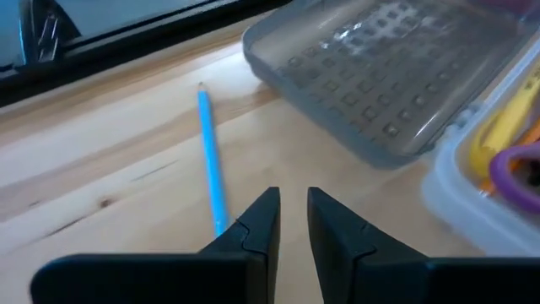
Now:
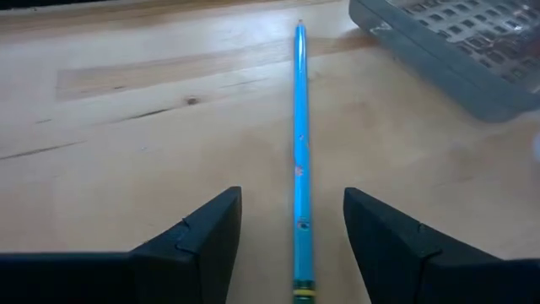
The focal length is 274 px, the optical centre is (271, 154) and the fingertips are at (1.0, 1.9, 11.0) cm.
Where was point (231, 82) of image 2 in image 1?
[143, 172]
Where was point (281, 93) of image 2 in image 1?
[191, 174]
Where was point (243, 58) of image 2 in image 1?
[153, 141]
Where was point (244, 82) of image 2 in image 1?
[155, 169]
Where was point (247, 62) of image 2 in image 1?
[158, 145]
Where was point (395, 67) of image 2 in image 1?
[302, 119]
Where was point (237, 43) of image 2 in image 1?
[147, 124]
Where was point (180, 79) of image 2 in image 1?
[93, 180]
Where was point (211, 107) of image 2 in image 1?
[123, 206]
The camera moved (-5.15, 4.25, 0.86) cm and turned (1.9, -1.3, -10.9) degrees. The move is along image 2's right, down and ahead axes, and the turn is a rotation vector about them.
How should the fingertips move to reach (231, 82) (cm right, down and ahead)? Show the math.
Match in image 1: (143, 172)
Lens distortion: small
With the camera's turn undone = (143, 172) rotated by (-1.9, 1.3, 10.9) degrees = (148, 157)
Shift in x = 148 − 231 = -83 px
Pixels from centre = 148 − 271 = -123 px
Depth = (focal length × move right − pixels from centre × move ahead) / shift = (274 × (-5.15) − (-123) × 0.86) / (-83) = (-1411.1 − (-105.78)) / (-83) = -1305.32 / (-83) = 15.7 cm
Right of the camera = (x − centre x) × depth / focal length = (231 − 271) × 15.7 / 274 = -2.3 cm
Down from the camera = (y − centre y) × depth / focal length = (82 − 154) × 15.7 / 274 = -4.1 cm
Offset = (right, down, depth) − fingertips = (-2.3, -4.1, 15.7) − (1.0, 1.9, 11.0) = (-3.3, -6.0, 4.7) cm
Between the fingers? no
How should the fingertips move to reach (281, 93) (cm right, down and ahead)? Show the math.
Match in image 1: (191, 174)
Lens distortion: small
With the camera's turn undone = (191, 174) rotated by (-1.9, 1.3, 10.9) degrees = (194, 168)
Shift in x = 194 − 281 = -87 px
Pixels from centre = 194 − 271 = -77 px
Depth = (focal length × move right − pixels from centre × move ahead) / shift = (274 × (-5.15) − (-77) × 0.86) / (-87) = (-1411.1 − (-66.22)) / (-87) = -1344.88 / (-87) = 15.5 cm
Right of the camera = (x − centre x) × depth / focal length = (281 − 271) × 15.5 / 274 = 0.6 cm
Down from the camera = (y − centre y) × depth / focal length = (93 − 154) × 15.5 / 274 = -3.5 cm
Offset = (right, down, depth) − fingertips = (0.6, -3.5, 15.5) − (1.0, 1.9, 11.0) = (-0.4, -5.4, 4.5) cm
Between the fingers? no
